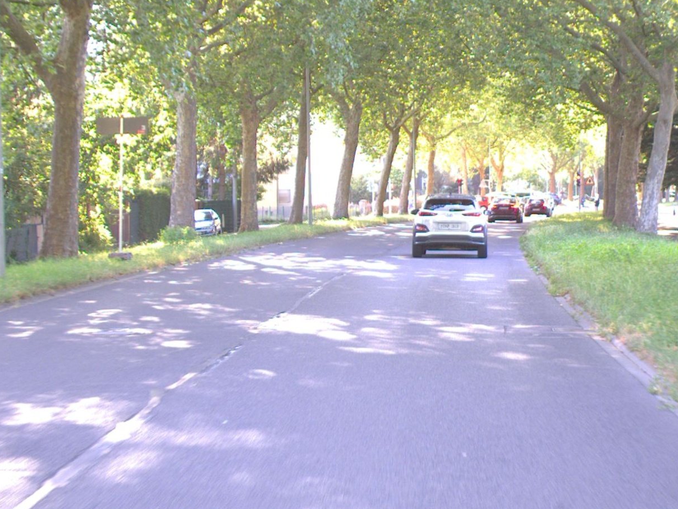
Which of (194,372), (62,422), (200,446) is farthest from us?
(194,372)

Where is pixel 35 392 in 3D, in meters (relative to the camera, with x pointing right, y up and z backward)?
(-2.26, -1.02, -14.45)

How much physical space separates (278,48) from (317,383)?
154ft

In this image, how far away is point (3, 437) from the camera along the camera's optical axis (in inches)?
465

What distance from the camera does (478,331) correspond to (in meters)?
20.7

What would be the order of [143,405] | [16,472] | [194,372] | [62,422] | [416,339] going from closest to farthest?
[16,472] < [62,422] < [143,405] < [194,372] < [416,339]

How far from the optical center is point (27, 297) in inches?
1017

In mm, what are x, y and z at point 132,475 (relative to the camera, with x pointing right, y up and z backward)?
(-1091, -1159, -10241)

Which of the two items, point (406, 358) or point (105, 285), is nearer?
point (406, 358)

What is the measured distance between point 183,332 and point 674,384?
22.5ft

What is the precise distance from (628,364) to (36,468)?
25.8 feet

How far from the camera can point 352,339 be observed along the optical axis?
19.6 metres

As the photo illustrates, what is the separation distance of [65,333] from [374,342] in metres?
3.28

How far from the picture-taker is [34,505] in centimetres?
934

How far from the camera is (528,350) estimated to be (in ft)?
61.0

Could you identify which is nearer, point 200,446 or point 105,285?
point 200,446

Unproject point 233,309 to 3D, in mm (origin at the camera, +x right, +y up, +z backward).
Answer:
(-1334, -696, -24475)

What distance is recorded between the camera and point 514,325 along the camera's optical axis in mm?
21726

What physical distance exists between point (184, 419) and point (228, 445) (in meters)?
1.46

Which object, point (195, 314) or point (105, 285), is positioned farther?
point (105, 285)

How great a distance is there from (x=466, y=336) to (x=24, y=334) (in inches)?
180

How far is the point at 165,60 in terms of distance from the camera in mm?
50294

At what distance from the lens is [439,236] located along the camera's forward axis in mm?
45563
